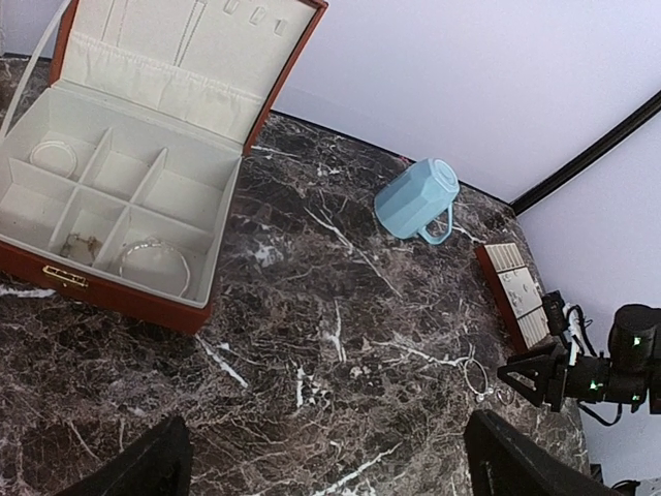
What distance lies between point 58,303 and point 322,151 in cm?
40.5

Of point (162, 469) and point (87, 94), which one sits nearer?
point (162, 469)

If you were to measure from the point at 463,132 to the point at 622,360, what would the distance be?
49.7 centimetres

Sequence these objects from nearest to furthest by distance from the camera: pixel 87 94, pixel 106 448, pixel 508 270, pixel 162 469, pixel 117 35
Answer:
1. pixel 162 469
2. pixel 106 448
3. pixel 117 35
4. pixel 87 94
5. pixel 508 270

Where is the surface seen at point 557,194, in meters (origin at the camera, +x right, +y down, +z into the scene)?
(0.632, -0.146, 0.802)

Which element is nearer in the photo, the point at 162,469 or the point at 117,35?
the point at 162,469

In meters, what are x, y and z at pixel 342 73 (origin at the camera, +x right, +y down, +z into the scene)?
(0.031, -0.263, 0.488)

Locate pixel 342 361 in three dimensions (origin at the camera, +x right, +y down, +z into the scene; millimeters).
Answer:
(22, 118, 363)

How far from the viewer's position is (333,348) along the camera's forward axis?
36.4 centimetres

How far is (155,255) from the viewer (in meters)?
0.303

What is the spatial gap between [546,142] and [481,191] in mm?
210

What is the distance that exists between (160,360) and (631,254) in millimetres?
926

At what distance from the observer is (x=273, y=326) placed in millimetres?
342

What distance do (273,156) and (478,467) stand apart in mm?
431

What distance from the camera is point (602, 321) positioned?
646mm

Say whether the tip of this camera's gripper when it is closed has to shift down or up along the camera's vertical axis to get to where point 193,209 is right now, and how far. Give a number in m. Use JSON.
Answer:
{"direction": "up", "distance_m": 0.095}

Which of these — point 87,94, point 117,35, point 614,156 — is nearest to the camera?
point 117,35

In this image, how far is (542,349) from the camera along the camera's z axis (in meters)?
0.413

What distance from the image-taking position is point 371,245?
472 mm

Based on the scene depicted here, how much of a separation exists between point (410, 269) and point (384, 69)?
30.3 cm

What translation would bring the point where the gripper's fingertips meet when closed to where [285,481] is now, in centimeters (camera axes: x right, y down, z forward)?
(-3.5, 15.1, 17.6)

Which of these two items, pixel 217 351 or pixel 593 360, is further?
pixel 593 360

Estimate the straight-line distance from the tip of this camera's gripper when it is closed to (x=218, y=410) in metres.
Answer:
0.219

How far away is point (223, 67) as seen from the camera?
298mm

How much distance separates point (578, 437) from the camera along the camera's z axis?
546 mm

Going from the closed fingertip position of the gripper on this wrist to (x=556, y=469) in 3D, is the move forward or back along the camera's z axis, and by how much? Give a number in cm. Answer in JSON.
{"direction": "back", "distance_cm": 3.8}

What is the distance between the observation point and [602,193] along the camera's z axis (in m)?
0.686
